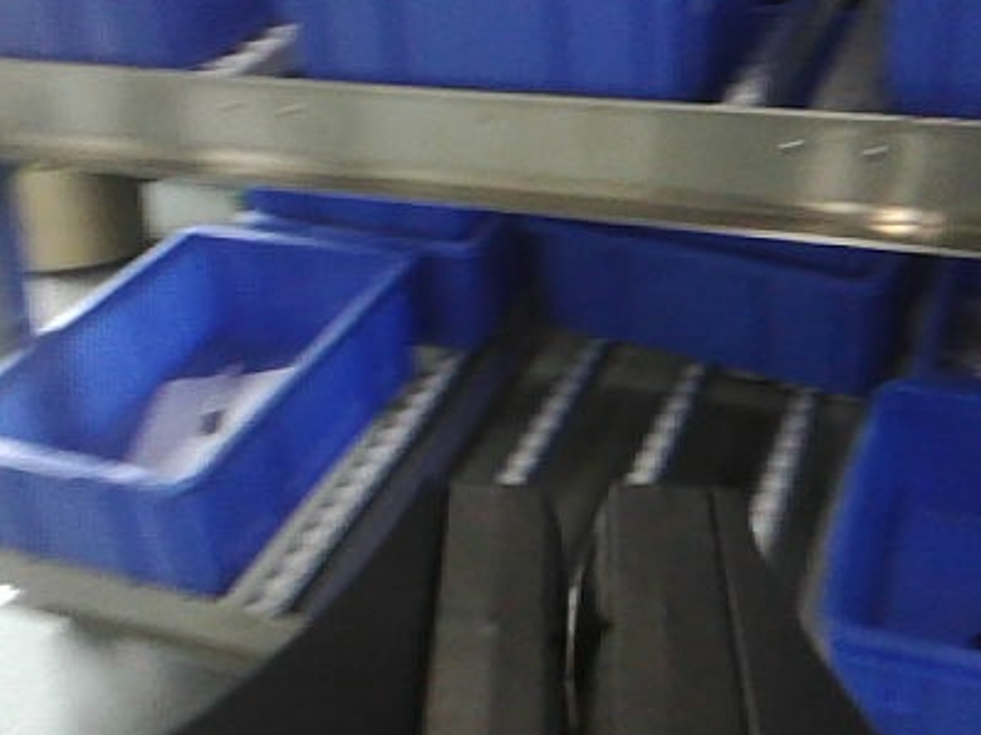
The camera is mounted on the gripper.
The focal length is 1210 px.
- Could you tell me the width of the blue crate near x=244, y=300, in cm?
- Probably around 52.8 cm.
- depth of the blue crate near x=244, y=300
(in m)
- About 1.630 m from the camera.
